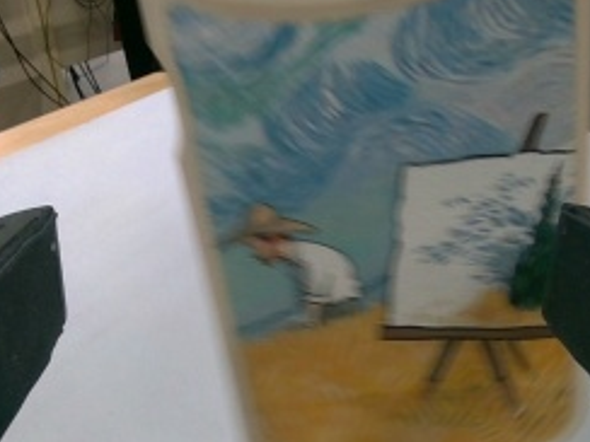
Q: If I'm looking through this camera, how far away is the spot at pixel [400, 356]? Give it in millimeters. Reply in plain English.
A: Its depth is about 118 millimeters.
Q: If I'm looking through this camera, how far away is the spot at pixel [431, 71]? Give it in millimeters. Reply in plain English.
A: Its depth is about 95 millimeters.
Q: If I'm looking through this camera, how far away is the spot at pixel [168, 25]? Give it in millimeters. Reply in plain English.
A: Its depth is about 90 millimeters.
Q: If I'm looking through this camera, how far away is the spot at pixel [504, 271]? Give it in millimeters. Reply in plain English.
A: Its depth is about 105 millimeters.
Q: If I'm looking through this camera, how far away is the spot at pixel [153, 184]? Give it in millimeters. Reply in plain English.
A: Its depth is about 361 millimeters.
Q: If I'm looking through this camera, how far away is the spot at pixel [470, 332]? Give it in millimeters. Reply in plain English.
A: Its depth is about 116 millimeters.
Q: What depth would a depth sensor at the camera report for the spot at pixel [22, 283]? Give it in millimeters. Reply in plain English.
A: Close to 80 millimeters.
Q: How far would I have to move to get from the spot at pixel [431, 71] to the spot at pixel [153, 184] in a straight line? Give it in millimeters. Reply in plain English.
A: Straight line: 294 millimeters.
